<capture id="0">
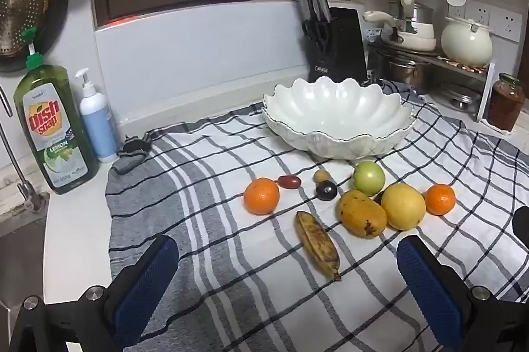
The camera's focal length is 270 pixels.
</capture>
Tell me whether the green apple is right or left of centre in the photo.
Right.
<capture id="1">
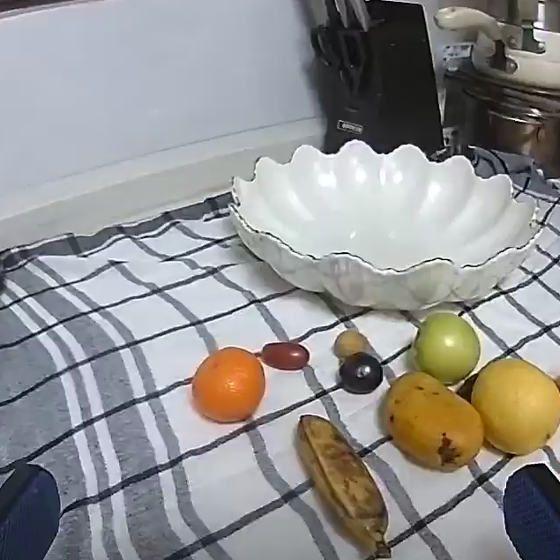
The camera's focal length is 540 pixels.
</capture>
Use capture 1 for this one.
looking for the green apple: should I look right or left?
Right.
